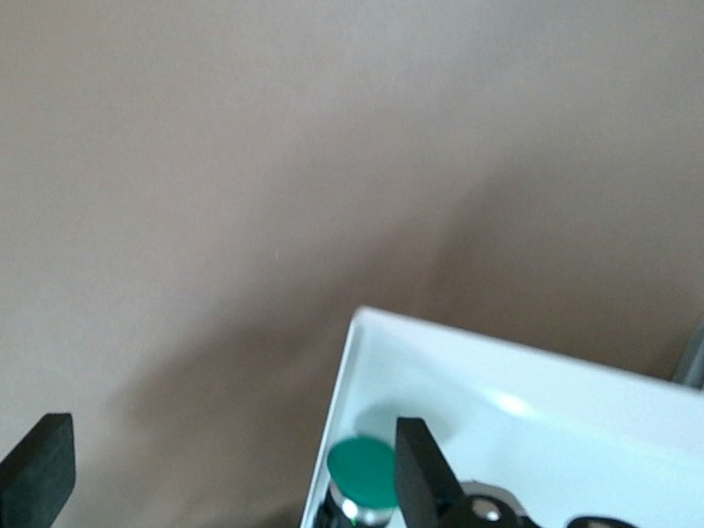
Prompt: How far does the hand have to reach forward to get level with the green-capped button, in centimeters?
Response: 7 centimetres

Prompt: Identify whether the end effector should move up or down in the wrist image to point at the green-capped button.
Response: Down

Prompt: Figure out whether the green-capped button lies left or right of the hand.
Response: Right

